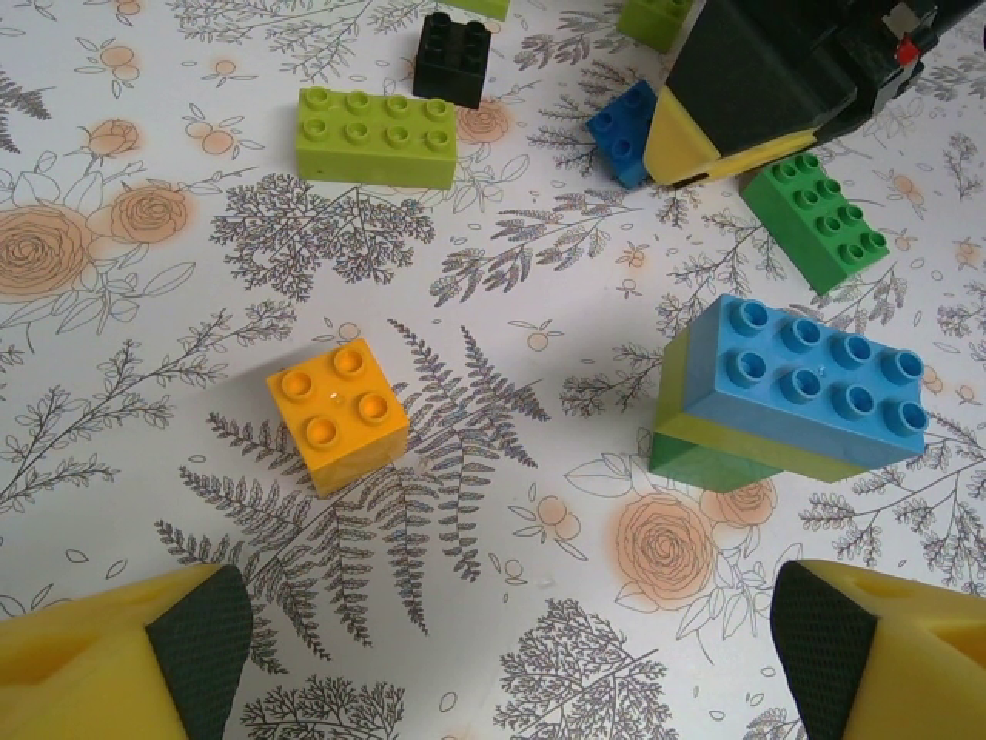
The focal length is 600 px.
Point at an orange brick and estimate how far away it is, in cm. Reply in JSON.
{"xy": [336, 413], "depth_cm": 17.4}
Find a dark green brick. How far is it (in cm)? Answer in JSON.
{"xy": [817, 216], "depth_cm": 27.3}
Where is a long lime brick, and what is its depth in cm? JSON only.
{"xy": [378, 137], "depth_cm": 24.2}
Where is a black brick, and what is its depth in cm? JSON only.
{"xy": [455, 57], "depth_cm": 26.8}
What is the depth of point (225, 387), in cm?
20.9
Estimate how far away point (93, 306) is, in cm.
21.1
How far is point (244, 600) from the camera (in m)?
0.09
